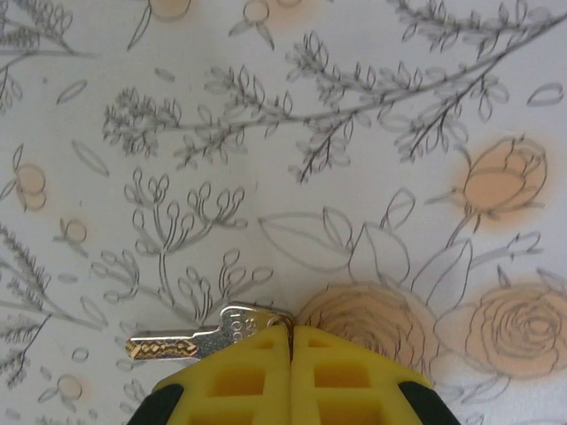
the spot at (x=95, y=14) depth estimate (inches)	3.5
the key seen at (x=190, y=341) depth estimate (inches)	4.1
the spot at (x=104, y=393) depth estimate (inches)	4.4
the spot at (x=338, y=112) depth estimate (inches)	3.3
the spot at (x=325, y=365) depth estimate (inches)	2.8
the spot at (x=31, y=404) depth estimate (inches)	4.7
